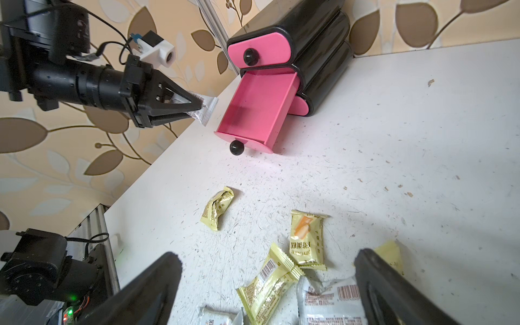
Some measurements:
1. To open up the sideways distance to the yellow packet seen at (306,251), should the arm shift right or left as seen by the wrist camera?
left
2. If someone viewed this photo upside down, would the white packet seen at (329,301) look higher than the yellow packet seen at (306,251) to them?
yes
